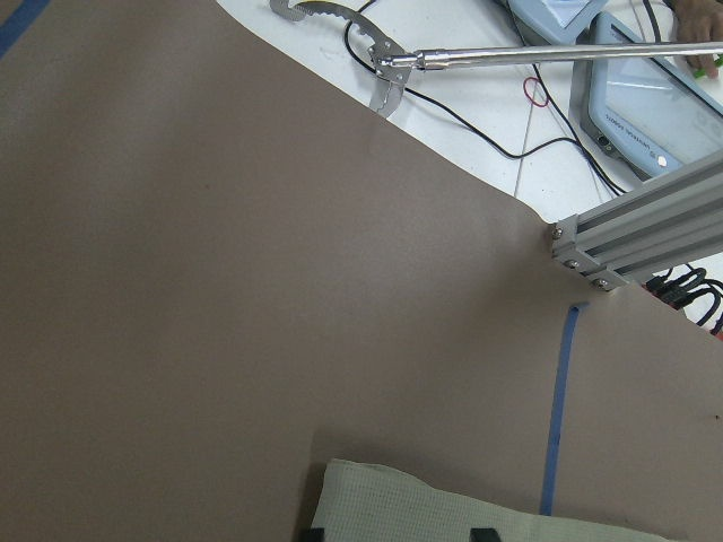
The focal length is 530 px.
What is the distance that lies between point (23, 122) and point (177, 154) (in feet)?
0.240

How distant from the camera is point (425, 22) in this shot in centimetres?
58.8

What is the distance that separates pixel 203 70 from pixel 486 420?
278 millimetres

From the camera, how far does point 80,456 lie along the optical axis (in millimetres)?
228

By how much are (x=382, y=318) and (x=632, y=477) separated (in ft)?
0.758

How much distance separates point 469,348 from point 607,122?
451 mm

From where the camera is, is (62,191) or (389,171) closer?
(62,191)

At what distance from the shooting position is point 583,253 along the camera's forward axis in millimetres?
389

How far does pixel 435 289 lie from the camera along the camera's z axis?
34.9cm

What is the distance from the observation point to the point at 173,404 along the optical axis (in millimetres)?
252

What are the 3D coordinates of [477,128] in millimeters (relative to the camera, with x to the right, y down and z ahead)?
(127, -161, 580)

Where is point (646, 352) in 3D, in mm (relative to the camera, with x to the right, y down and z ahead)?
(236, 66, 436)

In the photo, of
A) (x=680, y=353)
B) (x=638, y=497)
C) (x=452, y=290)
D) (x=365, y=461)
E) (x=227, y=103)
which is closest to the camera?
(x=365, y=461)

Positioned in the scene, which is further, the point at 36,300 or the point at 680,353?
the point at 680,353

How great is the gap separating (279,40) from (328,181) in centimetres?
21.9

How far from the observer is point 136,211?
270 mm

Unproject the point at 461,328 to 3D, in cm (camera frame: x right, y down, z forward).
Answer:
(6.6, 3.6, 35.0)

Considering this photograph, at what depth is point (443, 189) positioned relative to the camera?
1.244ft

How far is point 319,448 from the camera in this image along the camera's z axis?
0.280 m

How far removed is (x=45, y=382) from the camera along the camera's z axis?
0.754 feet

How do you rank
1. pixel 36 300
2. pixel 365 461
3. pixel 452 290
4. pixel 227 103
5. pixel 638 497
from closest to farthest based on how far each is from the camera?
1. pixel 36 300
2. pixel 365 461
3. pixel 227 103
4. pixel 452 290
5. pixel 638 497

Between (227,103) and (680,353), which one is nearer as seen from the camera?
(227,103)

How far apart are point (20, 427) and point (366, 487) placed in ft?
0.551
